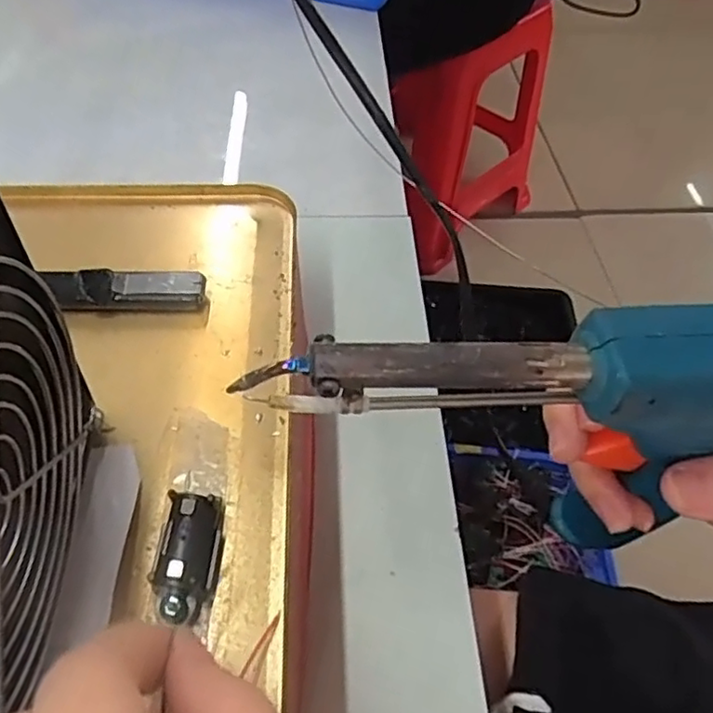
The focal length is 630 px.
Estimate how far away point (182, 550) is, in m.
0.18
